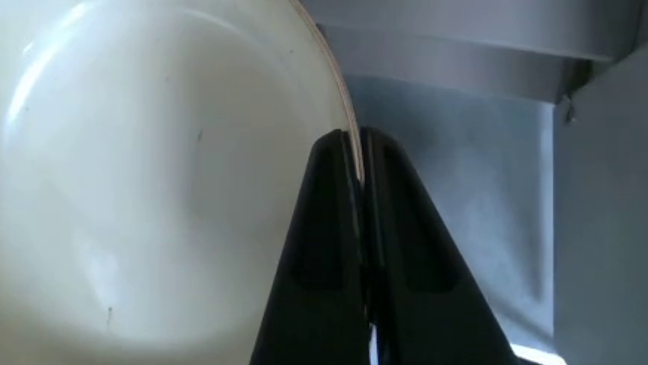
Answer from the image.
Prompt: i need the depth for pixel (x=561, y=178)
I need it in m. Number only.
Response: 0.754

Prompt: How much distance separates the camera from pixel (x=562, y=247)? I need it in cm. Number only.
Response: 75.8

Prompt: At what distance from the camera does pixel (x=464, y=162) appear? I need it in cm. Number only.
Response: 95.2

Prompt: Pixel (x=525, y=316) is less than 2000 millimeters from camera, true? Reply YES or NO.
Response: YES

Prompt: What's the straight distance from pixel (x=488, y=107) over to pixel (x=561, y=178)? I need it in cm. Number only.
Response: 24.0

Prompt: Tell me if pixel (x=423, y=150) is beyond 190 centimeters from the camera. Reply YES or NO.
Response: NO

